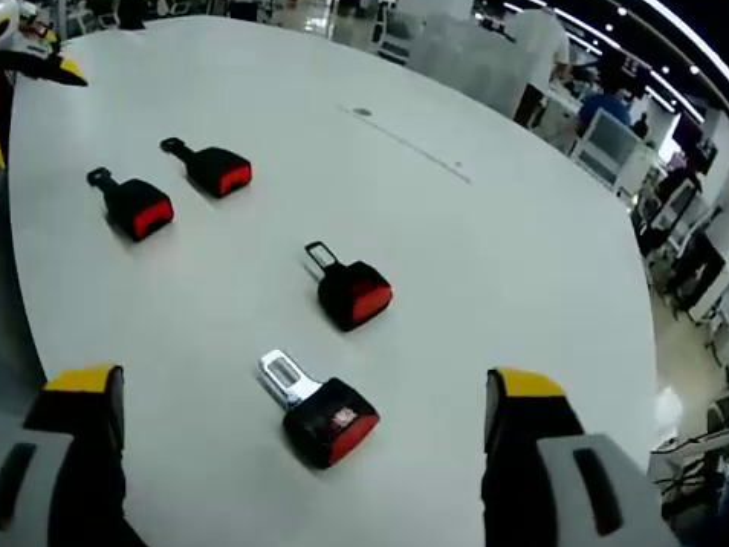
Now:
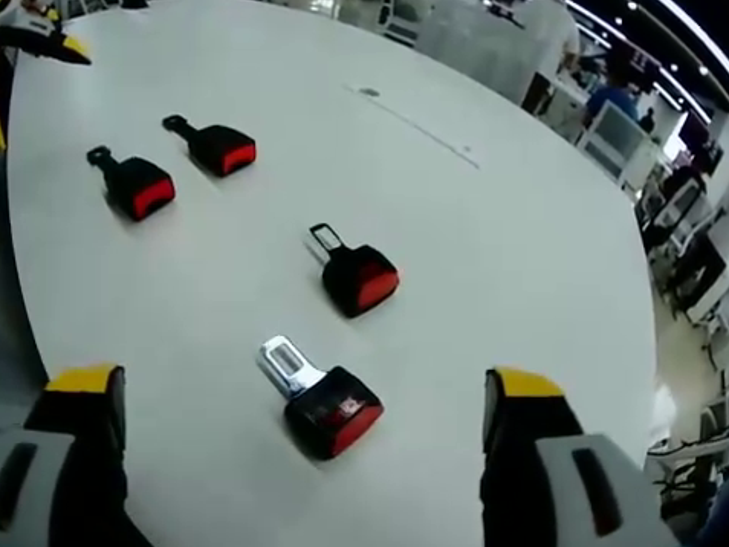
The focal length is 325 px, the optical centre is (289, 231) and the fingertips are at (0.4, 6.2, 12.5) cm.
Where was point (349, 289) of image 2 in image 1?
[343, 304]
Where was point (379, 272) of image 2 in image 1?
[373, 287]
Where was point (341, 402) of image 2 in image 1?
[337, 412]
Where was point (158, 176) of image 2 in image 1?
[157, 197]
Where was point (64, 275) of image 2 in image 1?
[66, 293]
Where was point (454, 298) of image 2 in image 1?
[446, 311]
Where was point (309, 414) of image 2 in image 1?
[307, 425]
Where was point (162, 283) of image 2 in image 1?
[162, 300]
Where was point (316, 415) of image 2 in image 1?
[314, 425]
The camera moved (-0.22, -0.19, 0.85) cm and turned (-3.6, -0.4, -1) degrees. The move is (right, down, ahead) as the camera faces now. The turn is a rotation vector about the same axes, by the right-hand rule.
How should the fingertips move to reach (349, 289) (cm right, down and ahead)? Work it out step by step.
Match in image 1: (343, 304)
Lens distortion: small
With the camera's turn undone = (343, 304) rotated by (3.6, 0.4, 1) degrees = (344, 284)
Shift in x = 344 - 349 = -5 px, too small to triangulate
Depth by eye ≈ 23.2 cm
Right of the camera ≈ 4.4 cm
Down from the camera ≈ 4.3 cm
Offset = (right, down, depth) - fingertips = (4.4, 4.3, 23.2) - (0.4, 6.2, 12.5) = (4.0, -1.9, 10.7) cm
Between the fingers? no
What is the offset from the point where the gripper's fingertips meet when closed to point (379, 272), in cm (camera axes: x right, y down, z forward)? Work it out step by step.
Match in image 1: (373, 287)
Lens distortion: small
With the camera's turn undone = (373, 287) rotated by (3.6, 0.4, 1) degrees = (374, 268)
Shift in x = 374 - 379 = -5 px, too small to triangulate
Depth by eye ≈ 23.8 cm
Right of the camera ≈ 6.8 cm
Down from the camera ≈ 3.1 cm
Offset = (right, down, depth) - fingertips = (6.8, 3.1, 23.8) - (0.4, 6.2, 12.5) = (6.4, -3.1, 11.3) cm
Between the fingers? no
